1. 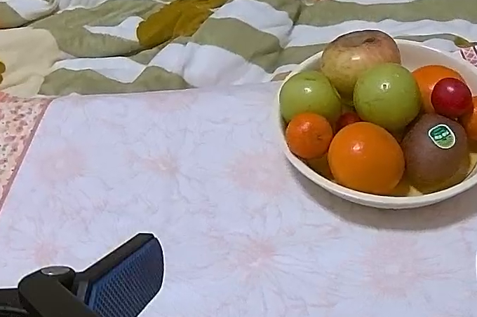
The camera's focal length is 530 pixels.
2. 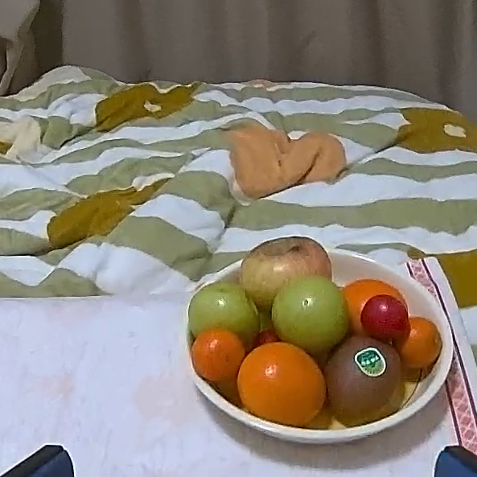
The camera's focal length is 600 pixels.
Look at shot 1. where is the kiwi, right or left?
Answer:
right
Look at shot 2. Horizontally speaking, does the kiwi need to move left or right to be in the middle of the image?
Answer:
left
